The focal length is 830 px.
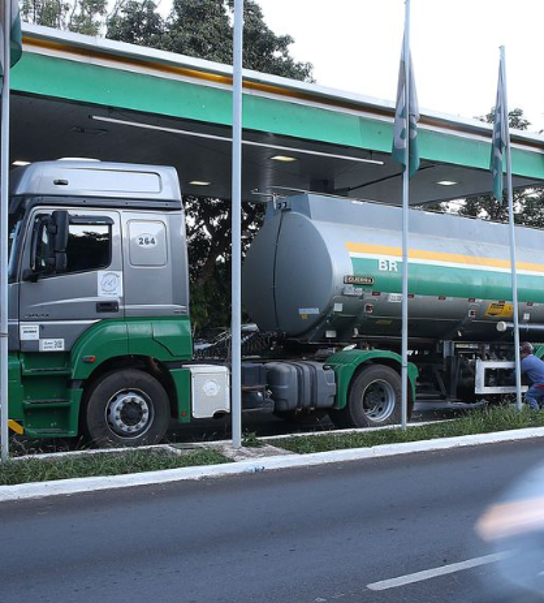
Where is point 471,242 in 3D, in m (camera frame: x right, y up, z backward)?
(3.53, 1.03, -14.84)

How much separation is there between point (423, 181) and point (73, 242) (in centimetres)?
1258

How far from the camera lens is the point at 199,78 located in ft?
46.6

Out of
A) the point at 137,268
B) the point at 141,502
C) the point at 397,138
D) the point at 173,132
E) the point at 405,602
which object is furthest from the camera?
the point at 173,132

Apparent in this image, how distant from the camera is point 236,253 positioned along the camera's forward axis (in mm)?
10561

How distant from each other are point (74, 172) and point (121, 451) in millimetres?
3508

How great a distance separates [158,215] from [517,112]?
26.7 m

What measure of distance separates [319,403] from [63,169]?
4.94 m

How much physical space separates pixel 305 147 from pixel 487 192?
7.43m

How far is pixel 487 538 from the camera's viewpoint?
20.8 ft

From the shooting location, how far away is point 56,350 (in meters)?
9.89

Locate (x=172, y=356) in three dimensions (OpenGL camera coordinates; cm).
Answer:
(-127, -70, -1059)

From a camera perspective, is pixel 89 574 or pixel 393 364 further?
pixel 393 364

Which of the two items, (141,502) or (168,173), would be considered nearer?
(141,502)

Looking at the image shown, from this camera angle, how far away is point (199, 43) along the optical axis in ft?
75.6

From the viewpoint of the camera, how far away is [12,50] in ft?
30.4

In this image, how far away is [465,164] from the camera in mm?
18096

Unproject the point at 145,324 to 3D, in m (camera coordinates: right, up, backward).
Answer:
(-1.60, -0.30, -10.42)

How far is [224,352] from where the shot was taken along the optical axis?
13.0 metres

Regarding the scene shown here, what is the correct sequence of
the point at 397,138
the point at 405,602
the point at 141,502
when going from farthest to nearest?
the point at 397,138 → the point at 141,502 → the point at 405,602

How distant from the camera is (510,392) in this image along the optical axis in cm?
1513

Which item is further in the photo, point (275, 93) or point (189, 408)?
point (275, 93)

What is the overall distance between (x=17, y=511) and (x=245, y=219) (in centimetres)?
1713
